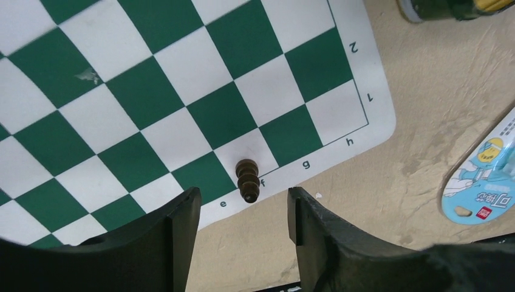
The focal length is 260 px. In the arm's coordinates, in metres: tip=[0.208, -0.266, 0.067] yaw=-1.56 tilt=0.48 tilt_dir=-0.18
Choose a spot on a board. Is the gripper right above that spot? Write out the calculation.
Board: at (158, 89)
Going straight down, the gripper lands at: (244, 160)
Gap right in the picture ≈ -0.055 m
Gap up in the picture ≈ 0.052 m
Picture right, in the arm's axes = (cos(yaw), sin(yaw)) = (cos(-1.56), sin(-1.56)) = (0.011, -1.000)
Picture up, in the arm's axes = (-sin(yaw), cos(yaw)) = (1.000, 0.011)
Move = gap right × picture right + gap up × picture up = -0.055 × (0.011, -1.000) + 0.052 × (1.000, 0.011) = (0.051, 0.056) m
Goal = tip + move = (0.208, -0.266) + (0.051, 0.056) = (0.259, -0.210) m
Distance to move = √(0.051² + 0.056²) = 0.076 m
Lined up (within 0.02 m)? 0.076 ≥ 0.02, so no
